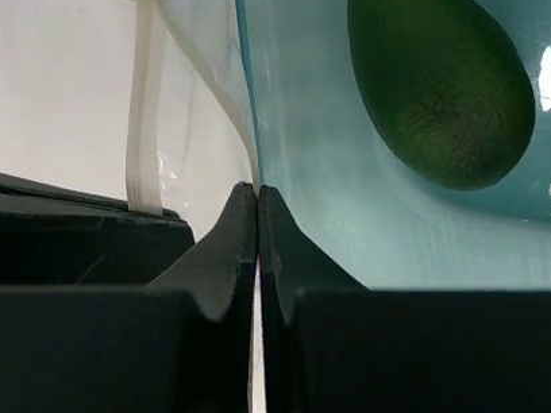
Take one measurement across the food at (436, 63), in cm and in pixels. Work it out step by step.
Physical size ≈ 5.7 cm
Edge pixels: (375, 125), (486, 13)
Size in pixels = √((486 − 375)² + (125 − 13)²) = 158 px
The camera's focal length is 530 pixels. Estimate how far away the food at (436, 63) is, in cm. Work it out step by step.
Depth = focal length × physical size ÷ size in pixels = 530 × 5.7 ÷ 158 = 19.1 cm
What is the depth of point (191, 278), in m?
0.083
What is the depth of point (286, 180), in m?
0.283
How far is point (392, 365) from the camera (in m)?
0.032
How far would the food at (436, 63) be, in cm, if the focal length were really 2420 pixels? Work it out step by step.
Depth = focal length × physical size ÷ size in pixels = 2420 × 5.7 ÷ 158 = 87.3 cm
